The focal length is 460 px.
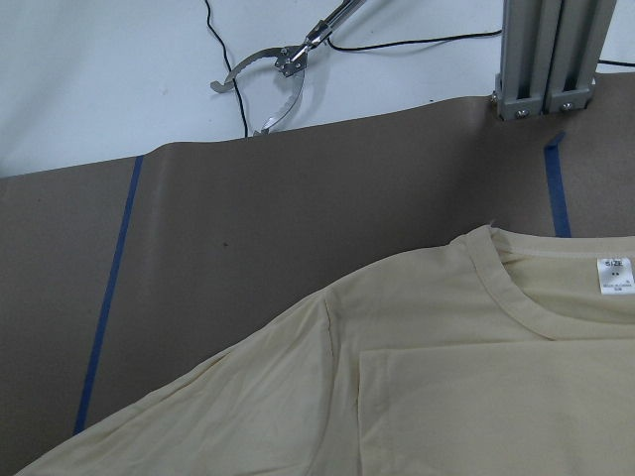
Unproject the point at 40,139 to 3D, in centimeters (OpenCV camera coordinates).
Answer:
(-44.1, -15.4, 72.5)

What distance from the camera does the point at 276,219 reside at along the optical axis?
40.8 cm

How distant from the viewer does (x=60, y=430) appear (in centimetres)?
39.2

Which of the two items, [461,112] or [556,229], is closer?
[556,229]

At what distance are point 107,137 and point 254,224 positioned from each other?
1.290 ft

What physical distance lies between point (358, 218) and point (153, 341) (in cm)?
20.7

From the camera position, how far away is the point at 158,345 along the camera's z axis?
1.296 ft

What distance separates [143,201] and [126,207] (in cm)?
2.0

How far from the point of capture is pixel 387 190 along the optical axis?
0.385 m

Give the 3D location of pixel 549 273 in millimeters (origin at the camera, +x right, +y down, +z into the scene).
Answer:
(161, 26, 320)

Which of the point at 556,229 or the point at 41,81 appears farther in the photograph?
the point at 41,81

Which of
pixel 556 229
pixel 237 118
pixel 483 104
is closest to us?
pixel 556 229

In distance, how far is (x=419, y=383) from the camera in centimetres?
31.7

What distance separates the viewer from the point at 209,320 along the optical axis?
0.389 meters

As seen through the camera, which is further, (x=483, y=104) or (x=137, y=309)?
(x=137, y=309)

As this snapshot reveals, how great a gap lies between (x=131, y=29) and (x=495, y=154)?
26.49 inches

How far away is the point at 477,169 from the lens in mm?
368

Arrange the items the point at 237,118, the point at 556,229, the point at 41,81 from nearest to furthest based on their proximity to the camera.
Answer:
the point at 556,229 → the point at 237,118 → the point at 41,81

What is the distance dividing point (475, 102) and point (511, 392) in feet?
0.771

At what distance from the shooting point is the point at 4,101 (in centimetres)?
80.6

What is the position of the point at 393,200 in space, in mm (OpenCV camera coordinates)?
(62, -30, 380)

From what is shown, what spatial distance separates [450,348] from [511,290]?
59 millimetres

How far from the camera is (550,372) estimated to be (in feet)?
0.969
